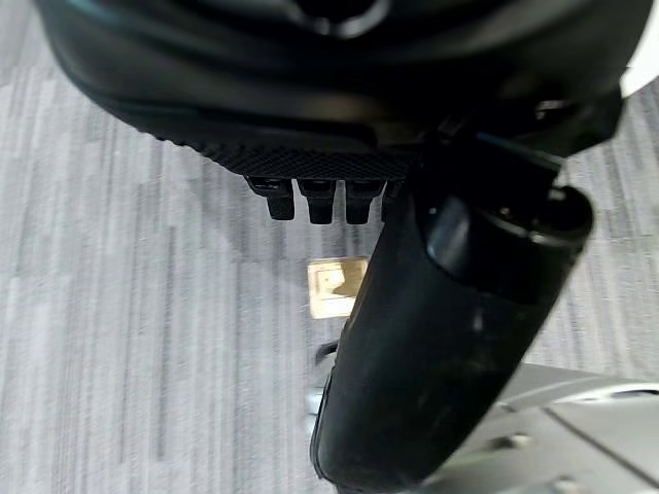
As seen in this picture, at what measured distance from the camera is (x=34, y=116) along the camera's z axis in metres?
0.723

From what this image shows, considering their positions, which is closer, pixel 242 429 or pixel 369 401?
pixel 369 401

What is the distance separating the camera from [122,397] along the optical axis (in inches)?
23.29

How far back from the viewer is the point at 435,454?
0.065 metres

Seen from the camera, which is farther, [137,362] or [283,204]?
[137,362]

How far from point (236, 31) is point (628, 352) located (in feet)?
2.678

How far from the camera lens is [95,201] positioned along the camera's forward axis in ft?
2.209

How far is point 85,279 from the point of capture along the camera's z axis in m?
0.638

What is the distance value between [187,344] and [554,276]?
2.216 ft

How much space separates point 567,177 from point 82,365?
105.1 cm

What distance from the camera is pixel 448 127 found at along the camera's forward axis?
0.052 metres

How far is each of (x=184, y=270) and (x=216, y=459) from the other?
1.173ft

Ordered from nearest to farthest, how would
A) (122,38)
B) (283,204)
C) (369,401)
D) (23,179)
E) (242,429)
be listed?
(122,38) → (369,401) → (283,204) → (242,429) → (23,179)

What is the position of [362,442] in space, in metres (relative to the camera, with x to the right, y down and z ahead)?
(0.004, 0.041, 0.071)

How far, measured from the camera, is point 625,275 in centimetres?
63.3

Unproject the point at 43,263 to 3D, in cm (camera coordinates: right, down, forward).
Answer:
(-62.1, 1.1, 64.6)

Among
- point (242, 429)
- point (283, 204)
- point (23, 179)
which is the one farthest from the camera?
point (23, 179)

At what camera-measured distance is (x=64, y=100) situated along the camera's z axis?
2.398 ft

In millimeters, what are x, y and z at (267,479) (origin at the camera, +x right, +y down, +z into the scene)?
(-139, 391, 560)

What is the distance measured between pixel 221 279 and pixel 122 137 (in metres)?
0.406

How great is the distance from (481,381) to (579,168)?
2.683 feet

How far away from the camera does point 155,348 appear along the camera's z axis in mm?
608

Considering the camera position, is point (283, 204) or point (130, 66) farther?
point (283, 204)
